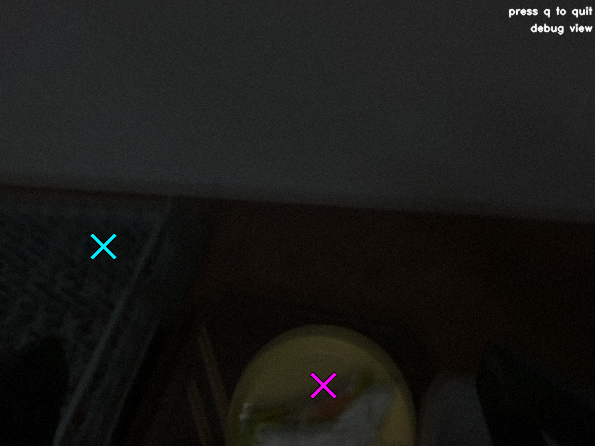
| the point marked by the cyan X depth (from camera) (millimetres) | 627 |
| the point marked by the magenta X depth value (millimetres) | 456 |
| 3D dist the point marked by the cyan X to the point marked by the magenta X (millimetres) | 397 |
